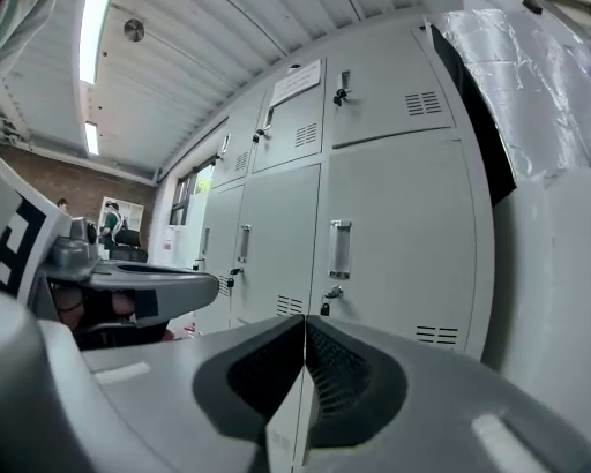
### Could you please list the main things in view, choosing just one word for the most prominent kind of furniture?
Lockers

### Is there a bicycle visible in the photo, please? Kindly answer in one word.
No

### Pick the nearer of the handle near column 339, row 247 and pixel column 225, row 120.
The handle near column 339, row 247.

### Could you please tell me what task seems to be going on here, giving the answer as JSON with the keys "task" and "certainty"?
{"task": "a gripper with closed jaws is facing a metal cabinet, possibly to open a door", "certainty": "low"}

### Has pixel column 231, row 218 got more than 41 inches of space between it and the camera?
No.

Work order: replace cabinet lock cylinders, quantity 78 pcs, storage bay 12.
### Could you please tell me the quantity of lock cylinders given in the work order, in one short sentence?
The quantity given is 78 pcs.

